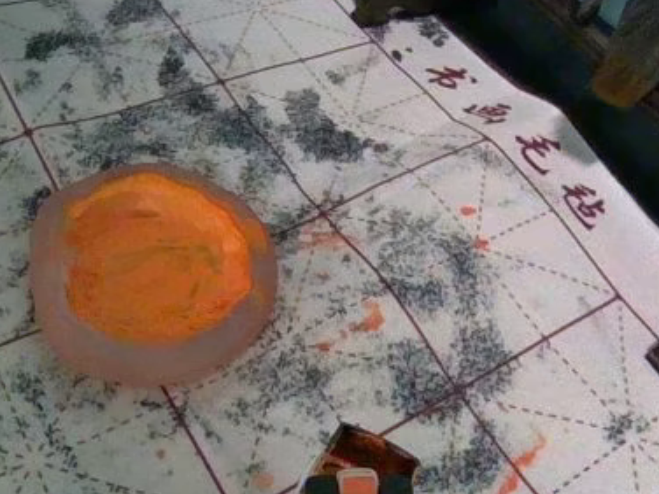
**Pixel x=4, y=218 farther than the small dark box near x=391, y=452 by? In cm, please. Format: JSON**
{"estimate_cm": 8.6}

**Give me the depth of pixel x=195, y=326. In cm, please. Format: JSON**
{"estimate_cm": 25.2}

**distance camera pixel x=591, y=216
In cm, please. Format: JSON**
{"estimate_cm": 33.3}

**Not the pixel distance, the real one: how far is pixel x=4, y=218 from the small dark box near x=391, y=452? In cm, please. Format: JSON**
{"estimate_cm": 19.0}

